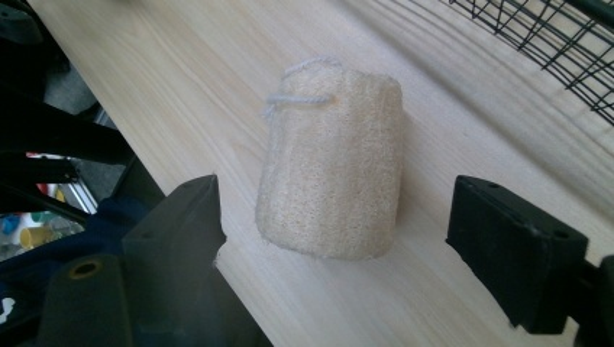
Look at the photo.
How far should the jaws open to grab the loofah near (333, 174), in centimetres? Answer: Around 5.9 centimetres across.
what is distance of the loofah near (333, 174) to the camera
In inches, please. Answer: Approximately 4.9 inches.
